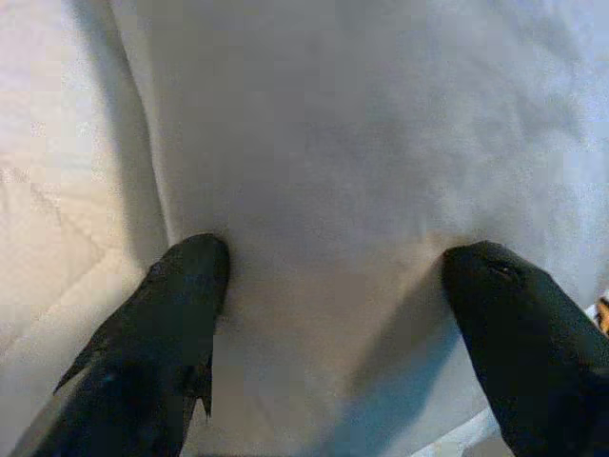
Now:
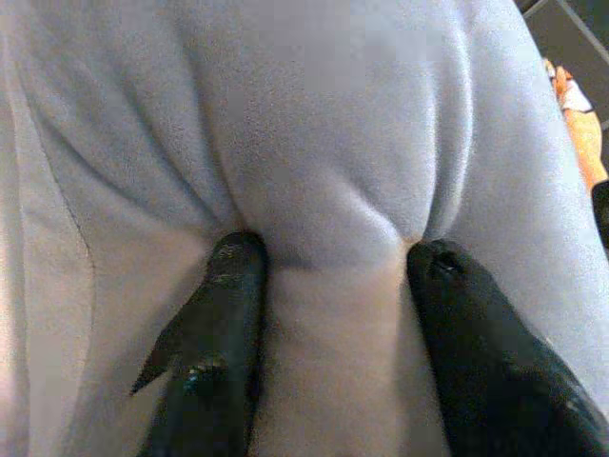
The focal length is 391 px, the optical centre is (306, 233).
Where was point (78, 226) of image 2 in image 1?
out of view
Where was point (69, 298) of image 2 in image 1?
out of view
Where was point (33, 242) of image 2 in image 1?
out of view
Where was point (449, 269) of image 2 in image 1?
on the gripper
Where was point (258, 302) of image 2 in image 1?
on the gripper
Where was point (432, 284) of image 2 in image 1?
on the gripper
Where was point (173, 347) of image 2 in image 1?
on the gripper
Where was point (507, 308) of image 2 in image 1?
on the gripper
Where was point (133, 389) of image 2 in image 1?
on the gripper
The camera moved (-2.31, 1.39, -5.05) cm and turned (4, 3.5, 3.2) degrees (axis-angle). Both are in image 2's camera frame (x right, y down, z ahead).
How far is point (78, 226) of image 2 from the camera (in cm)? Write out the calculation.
Same point in image 1: out of view, so can't triangulate
Depth by eye ≈ 10.1 cm
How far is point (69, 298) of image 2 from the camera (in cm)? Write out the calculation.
Same point in image 1: out of view, so can't triangulate
Depth by eye ≈ 9.9 cm
